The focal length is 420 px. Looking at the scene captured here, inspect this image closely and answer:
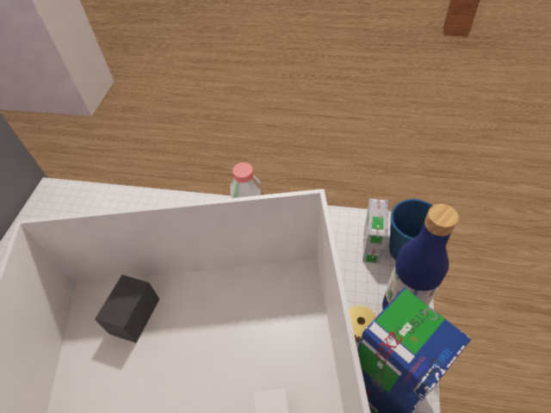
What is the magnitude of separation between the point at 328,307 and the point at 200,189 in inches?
49.38

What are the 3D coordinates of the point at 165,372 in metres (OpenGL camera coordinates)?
(-0.152, -0.230, -0.580)

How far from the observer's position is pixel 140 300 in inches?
23.30

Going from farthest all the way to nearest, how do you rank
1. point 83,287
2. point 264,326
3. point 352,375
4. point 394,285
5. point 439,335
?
point 83,287 → point 264,326 → point 394,285 → point 352,375 → point 439,335

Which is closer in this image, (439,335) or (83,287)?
(439,335)

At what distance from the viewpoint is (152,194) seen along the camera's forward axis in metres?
0.785

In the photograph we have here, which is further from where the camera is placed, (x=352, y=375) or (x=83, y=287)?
(x=83, y=287)

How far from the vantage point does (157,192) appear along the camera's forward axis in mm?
787

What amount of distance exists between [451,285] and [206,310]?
1074 mm

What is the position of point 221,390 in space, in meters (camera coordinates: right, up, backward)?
(-0.072, -0.246, -0.562)

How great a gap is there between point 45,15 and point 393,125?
1553 millimetres

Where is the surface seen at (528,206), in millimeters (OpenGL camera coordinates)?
(973, 2, -1619)

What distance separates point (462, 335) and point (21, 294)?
513 mm

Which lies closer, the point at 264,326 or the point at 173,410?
the point at 173,410

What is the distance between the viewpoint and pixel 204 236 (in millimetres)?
600

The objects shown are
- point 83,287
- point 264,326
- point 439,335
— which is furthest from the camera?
point 83,287

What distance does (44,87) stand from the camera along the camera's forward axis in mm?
1989

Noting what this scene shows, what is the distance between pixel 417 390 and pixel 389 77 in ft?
6.575

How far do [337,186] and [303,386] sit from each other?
4.053 ft

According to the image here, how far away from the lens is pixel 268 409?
50.8 centimetres

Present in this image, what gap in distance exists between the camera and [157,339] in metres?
0.610

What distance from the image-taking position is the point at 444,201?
5.423 feet

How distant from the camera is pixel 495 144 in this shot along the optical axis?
5.987 feet
